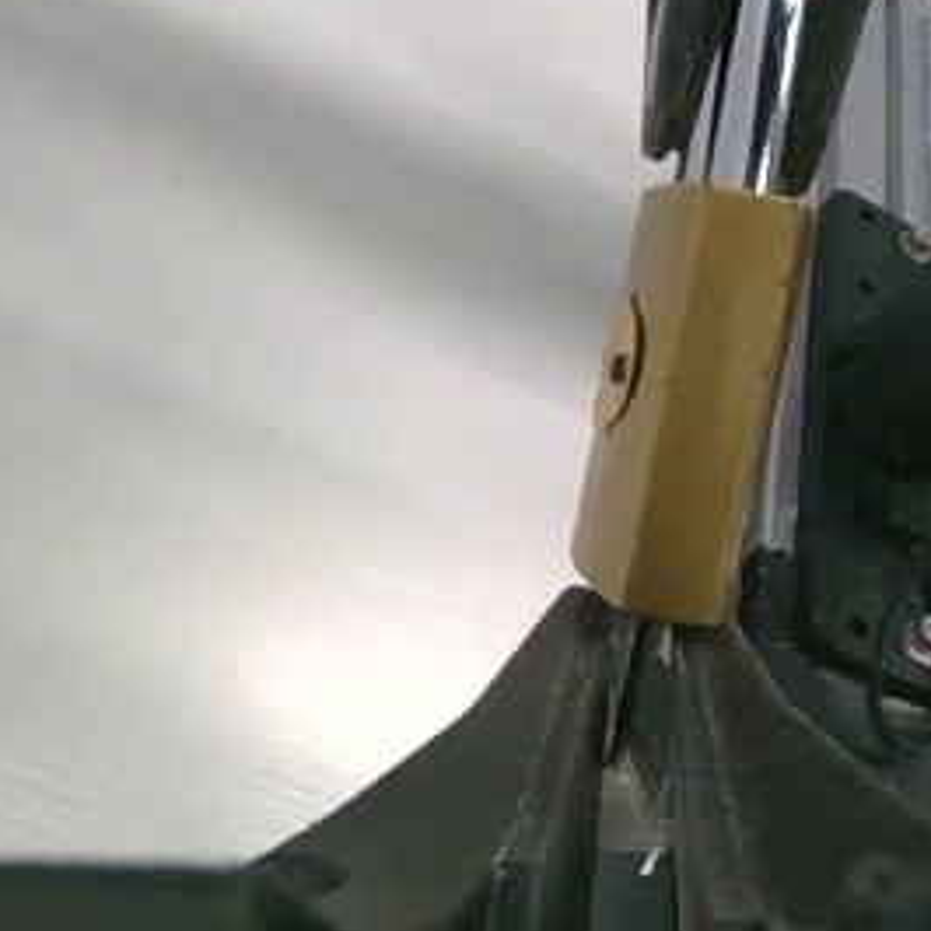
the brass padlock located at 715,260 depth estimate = 12.1 cm
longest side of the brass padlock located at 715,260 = 3.9 cm
